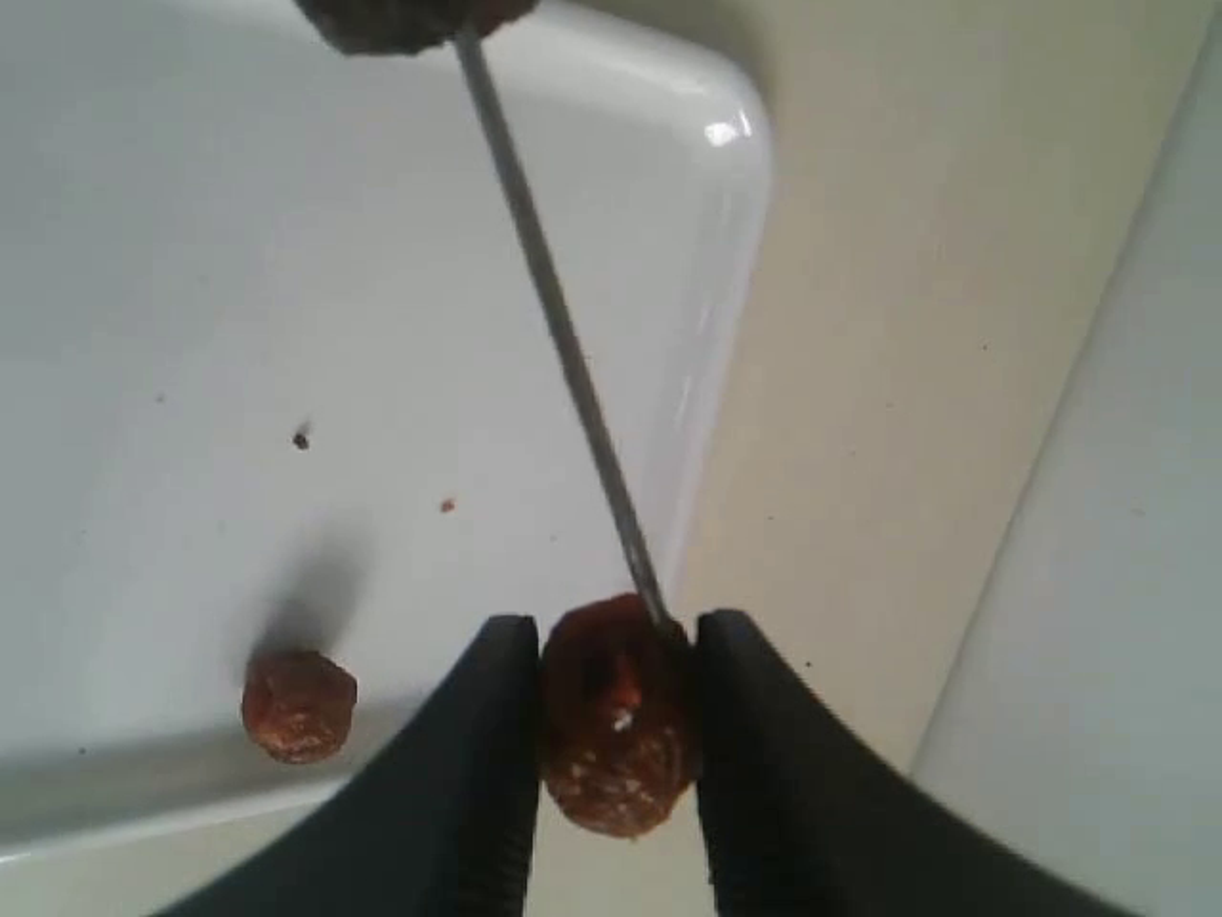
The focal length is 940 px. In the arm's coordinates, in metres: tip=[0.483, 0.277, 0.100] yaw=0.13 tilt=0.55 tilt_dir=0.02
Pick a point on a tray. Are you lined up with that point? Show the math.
Tray: pixel (260, 249)
Going straight down, the gripper lands at: (620, 684)
Error right in the image ≈ -0.013 m
Error up in the image ≈ 0.032 m
Image right, in the arm's axes = (cos(yaw), sin(yaw)) = (cos(0.13), sin(0.13)) = (0.992, 0.130)
Image up, in the arm's axes = (-sin(yaw), cos(yaw)) = (-0.130, 0.992)
Move = error right * image right + error up * image up = -0.013 * (0.992, 0.130) + 0.032 * (-0.130, 0.992) = (-0.017, 0.030) m
Goal = tip + move = (0.483, 0.277) + (-0.017, 0.030) = (0.466, 0.307) m
Distance to move = sqrt((-0.017)^2 + 0.030^2) = 0.034 m
Lined up (within 0.02 m)? 0.034 >= 0.02, so no
